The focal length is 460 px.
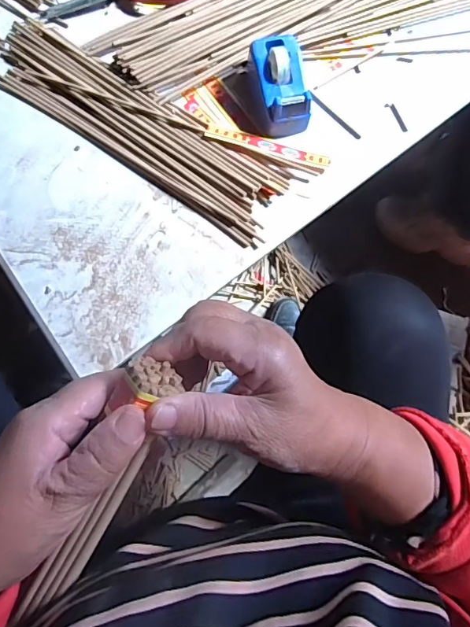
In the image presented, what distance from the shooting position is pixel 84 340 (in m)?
0.431

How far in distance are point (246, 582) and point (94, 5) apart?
60.5 centimetres

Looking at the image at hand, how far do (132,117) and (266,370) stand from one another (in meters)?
0.365

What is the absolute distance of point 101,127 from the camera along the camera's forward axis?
1.537 ft

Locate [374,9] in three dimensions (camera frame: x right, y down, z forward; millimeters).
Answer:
(173, -378, 521)

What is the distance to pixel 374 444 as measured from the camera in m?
0.263

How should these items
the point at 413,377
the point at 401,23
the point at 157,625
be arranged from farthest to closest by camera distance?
the point at 401,23 > the point at 413,377 > the point at 157,625

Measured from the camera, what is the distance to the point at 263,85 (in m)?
0.457

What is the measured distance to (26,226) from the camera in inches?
17.73

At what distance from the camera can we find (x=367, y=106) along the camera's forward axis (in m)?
0.503

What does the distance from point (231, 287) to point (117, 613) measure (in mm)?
692

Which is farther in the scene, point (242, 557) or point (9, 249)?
point (9, 249)

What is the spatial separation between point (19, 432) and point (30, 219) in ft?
1.001

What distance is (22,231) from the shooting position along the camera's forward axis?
0.448 metres

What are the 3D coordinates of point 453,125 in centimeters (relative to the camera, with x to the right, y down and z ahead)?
(36.0, -31.7, 74.1)

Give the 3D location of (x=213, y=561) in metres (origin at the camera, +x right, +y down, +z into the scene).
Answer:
(-0.013, 0.123, 0.260)

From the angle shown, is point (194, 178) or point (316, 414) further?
point (194, 178)

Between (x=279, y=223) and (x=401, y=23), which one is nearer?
(x=279, y=223)

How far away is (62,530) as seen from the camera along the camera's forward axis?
21.4 cm

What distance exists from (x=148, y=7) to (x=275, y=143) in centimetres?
25.2

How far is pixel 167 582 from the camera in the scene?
248 mm

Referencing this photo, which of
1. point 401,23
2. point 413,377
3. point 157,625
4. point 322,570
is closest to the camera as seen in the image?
point 157,625

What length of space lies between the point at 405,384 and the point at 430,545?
18.1cm
